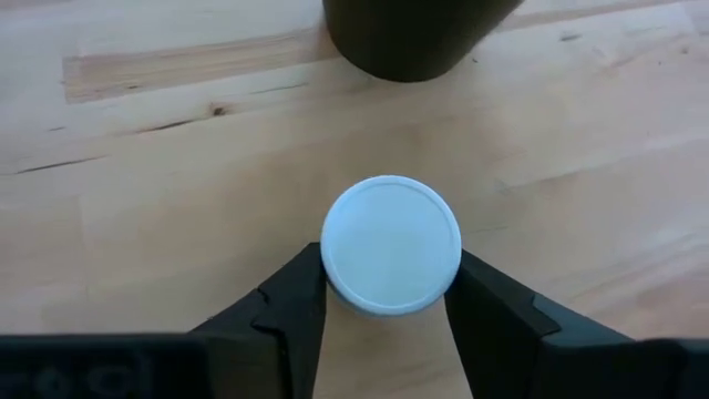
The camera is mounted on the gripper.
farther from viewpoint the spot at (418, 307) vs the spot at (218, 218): spot at (218, 218)
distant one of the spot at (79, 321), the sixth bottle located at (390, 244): spot at (79, 321)
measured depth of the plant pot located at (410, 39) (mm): 150
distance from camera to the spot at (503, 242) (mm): 172
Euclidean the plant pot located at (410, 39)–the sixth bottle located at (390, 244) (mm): 98
